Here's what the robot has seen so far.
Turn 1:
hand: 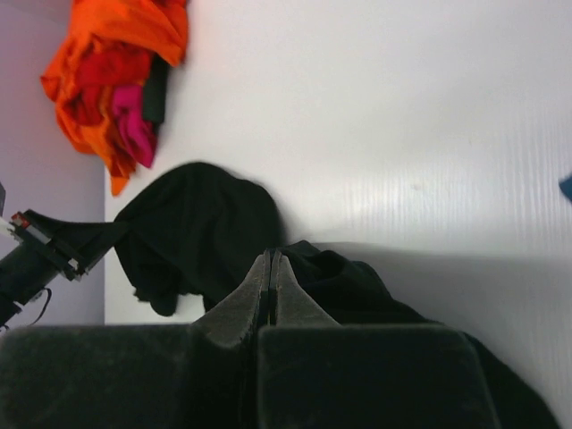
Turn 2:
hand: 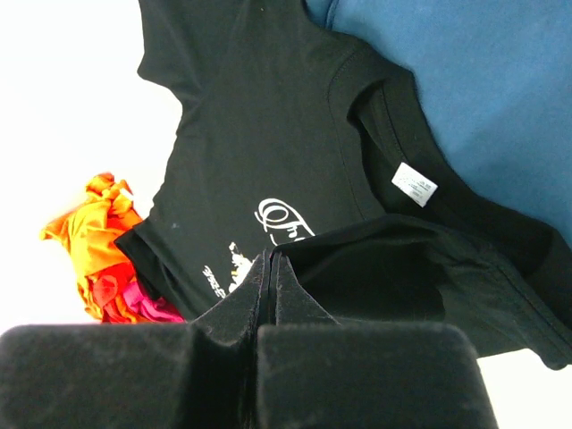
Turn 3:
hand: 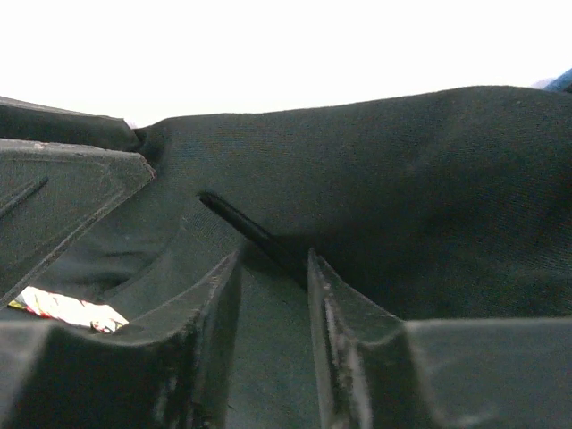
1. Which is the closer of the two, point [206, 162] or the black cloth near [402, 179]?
the black cloth near [402, 179]
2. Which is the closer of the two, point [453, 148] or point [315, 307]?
point [453, 148]
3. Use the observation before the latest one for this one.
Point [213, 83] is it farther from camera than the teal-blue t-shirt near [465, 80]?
yes
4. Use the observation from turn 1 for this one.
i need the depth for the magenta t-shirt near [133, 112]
21.5 inches
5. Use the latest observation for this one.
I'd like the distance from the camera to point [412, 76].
4.2 inches
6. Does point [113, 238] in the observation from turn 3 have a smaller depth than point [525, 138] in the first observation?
yes
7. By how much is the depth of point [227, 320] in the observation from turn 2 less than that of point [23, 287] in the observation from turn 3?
1.6 inches
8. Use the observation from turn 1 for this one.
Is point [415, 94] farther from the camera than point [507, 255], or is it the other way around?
point [415, 94]
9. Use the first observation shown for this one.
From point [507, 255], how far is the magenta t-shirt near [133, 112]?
20.9 inches
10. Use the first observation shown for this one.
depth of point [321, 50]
14.8 inches
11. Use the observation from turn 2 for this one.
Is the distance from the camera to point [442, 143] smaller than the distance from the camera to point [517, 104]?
no
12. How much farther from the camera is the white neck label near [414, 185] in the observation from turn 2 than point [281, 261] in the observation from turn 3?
2.8 inches
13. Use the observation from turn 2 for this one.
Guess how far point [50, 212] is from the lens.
27.7 inches
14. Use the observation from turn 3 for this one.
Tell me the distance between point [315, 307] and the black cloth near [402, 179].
2.2 inches
